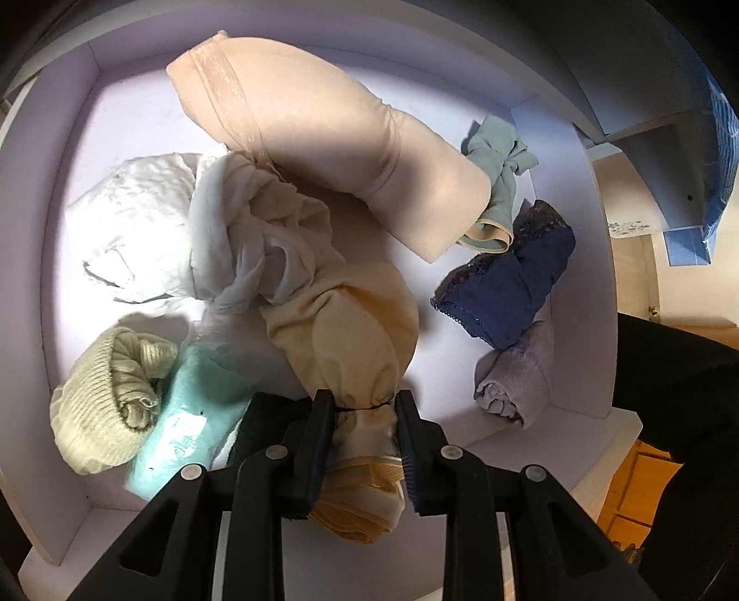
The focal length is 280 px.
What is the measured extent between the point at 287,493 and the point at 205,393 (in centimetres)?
12.2

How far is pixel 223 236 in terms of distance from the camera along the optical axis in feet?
0.421

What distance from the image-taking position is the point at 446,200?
0.614ft

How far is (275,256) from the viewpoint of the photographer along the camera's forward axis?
13.4 cm

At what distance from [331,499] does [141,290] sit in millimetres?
156

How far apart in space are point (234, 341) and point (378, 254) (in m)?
0.129

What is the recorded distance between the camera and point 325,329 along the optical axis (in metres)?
0.117

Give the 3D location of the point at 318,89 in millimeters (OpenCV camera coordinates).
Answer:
(-30, -151, 138)

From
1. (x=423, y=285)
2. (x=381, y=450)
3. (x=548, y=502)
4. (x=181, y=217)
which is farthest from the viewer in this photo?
(x=423, y=285)

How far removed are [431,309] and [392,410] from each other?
0.504 feet

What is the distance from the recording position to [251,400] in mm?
176

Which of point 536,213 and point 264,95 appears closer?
point 264,95

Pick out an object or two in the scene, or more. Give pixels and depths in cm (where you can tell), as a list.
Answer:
- lilac roll (513, 379): 23.3 cm
- dark trouser leg (684, 416)
- beige stocking roll (324, 139)
- white cloth (134, 222): 11.6 cm
- mint cloth (499, 157)
- turquoise plastic packet (185, 416): 14.1 cm

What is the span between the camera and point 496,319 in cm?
22.4

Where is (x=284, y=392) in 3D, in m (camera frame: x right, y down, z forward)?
(-0.058, 0.051, 0.197)

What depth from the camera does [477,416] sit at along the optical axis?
0.272 m

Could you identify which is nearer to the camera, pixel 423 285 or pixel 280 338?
pixel 280 338

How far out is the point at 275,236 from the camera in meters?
0.133
